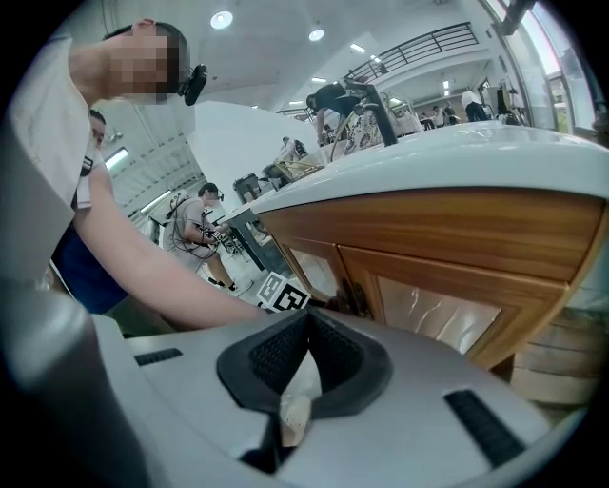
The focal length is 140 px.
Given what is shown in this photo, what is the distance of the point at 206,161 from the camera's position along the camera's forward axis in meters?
2.400

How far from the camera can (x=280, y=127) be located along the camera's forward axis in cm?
352.9

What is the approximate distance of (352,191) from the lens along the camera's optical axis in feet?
0.442

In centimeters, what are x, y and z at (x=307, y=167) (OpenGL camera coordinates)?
(-0.6, 83.6, -151.8)

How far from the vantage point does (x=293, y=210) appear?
9.76 inches

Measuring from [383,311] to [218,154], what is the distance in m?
3.721

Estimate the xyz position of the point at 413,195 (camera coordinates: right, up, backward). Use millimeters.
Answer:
(83, 36, -96)

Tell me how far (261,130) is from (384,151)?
421.8cm

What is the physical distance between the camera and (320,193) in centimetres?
17.2

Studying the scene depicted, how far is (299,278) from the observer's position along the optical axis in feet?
1.693

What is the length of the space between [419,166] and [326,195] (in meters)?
0.103

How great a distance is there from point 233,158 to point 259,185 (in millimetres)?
1244

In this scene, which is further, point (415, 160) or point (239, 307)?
point (239, 307)

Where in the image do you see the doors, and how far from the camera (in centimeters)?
(433, 310), 14.6 centimeters

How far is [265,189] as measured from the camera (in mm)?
2334

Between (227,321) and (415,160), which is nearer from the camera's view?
(415,160)

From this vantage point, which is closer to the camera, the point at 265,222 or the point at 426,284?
the point at 426,284

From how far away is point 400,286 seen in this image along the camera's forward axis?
6.72 inches
